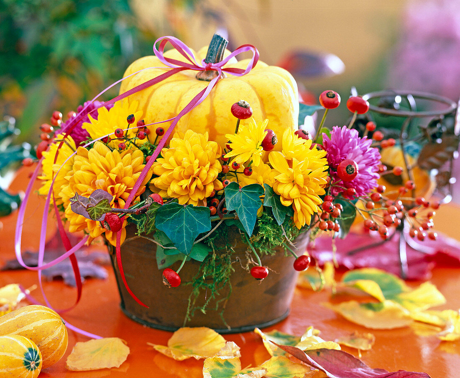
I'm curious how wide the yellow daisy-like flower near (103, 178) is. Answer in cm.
7.1 centimetres
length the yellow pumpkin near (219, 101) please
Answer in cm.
13.7 centimetres
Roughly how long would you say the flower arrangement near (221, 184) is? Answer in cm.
28.8 centimetres
